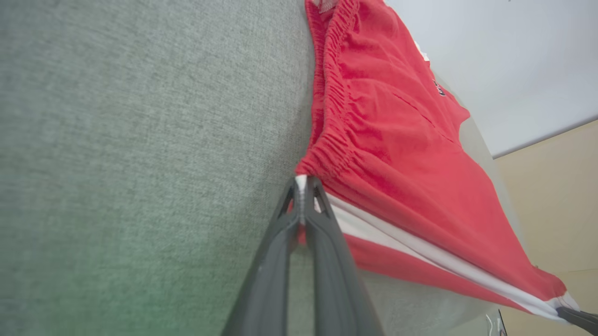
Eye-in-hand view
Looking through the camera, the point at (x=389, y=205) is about 147 mm away.
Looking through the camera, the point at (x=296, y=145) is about 136 mm away.
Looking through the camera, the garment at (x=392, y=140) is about 171 mm away.
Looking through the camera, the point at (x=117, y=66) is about 91 mm away.
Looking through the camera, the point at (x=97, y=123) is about 84 mm away.
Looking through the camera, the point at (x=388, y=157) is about 172 mm away.
